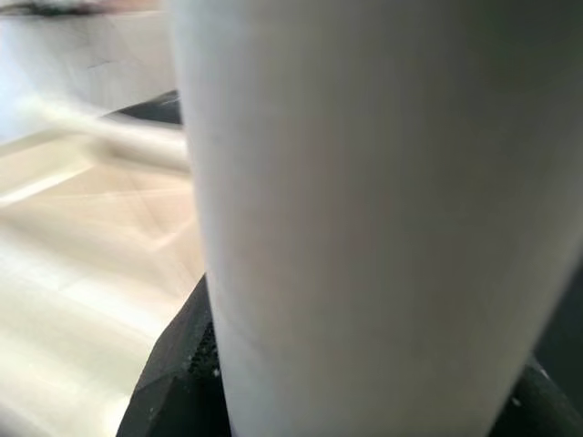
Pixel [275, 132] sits 5 centimetres from the camera.
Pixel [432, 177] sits 5 centimetres from the camera.
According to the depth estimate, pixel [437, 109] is 5 centimetres from the camera.
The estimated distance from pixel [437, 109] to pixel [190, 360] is 5 centimetres.
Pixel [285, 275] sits 6 centimetres from the camera.
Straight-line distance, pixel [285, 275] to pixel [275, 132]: 2 centimetres.
